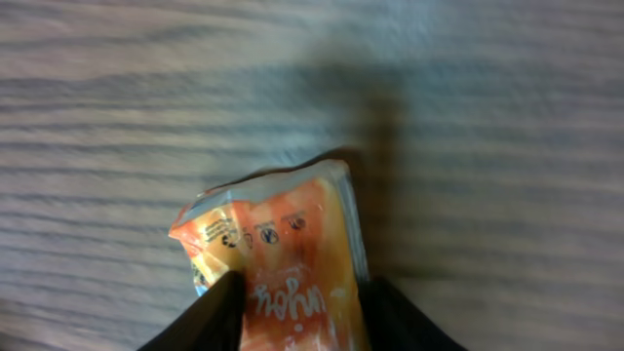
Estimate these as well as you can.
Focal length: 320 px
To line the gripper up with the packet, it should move 0.4 in left and 0.8 in up.
